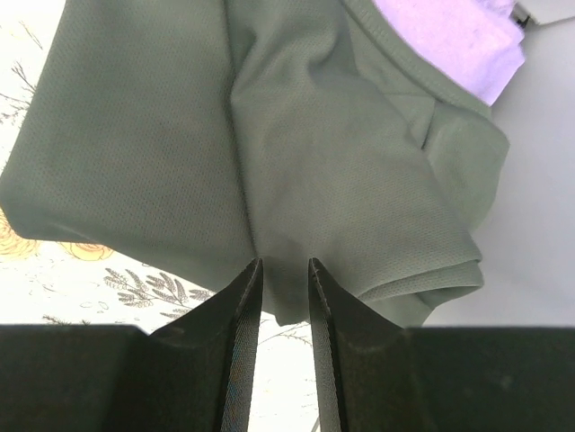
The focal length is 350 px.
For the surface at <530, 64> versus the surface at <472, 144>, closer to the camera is the surface at <472, 144>.
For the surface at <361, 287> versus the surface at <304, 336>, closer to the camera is the surface at <361, 287>.
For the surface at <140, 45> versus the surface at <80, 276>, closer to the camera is the surface at <140, 45>.
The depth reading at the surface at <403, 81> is 19.6 cm.
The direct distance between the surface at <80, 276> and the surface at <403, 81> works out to 21.1 cm.
